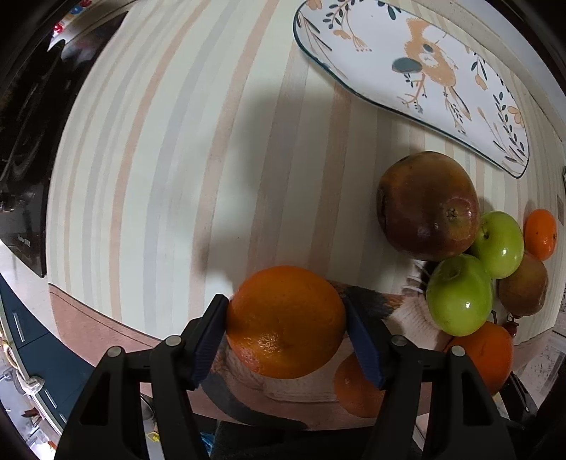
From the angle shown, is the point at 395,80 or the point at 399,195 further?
the point at 395,80

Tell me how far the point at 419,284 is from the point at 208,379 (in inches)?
7.27

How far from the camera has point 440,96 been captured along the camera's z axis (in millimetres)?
122

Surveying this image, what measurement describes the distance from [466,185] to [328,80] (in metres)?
0.122

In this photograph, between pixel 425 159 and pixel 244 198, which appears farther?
pixel 244 198

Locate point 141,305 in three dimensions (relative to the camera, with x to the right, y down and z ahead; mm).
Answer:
(-114, 52, 140)

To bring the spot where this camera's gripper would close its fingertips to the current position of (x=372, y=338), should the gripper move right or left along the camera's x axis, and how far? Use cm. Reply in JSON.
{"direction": "right", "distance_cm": 3.5}

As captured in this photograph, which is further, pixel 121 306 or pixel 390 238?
pixel 121 306

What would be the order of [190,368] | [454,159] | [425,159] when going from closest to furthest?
[190,368] → [425,159] → [454,159]

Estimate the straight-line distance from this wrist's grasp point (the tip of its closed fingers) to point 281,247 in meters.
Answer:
0.031

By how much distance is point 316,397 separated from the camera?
0.147 metres

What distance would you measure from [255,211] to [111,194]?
0.126m

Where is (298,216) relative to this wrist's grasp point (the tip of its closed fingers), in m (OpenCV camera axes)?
(0.009, -0.050, 0.006)

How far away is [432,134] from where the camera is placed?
0.433ft

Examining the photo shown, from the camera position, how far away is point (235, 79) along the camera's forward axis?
5.06 inches

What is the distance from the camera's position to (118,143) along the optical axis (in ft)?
0.429

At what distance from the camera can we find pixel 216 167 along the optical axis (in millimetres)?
134

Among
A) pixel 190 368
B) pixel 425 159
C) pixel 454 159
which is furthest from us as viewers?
pixel 454 159

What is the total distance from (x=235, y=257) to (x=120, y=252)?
0.099 m

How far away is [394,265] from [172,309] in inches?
6.50

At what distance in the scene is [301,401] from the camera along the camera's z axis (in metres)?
0.147

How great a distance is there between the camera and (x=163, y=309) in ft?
0.462

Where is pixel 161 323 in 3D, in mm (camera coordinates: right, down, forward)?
(-97, 65, 142)

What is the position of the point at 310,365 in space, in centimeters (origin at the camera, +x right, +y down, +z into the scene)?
(1.3, 6.1, 9.3)

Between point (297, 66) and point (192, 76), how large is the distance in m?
0.084

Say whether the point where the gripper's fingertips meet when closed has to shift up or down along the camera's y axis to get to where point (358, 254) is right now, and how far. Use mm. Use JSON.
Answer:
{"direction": "up", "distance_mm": 25}

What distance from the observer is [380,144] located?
0.133 meters
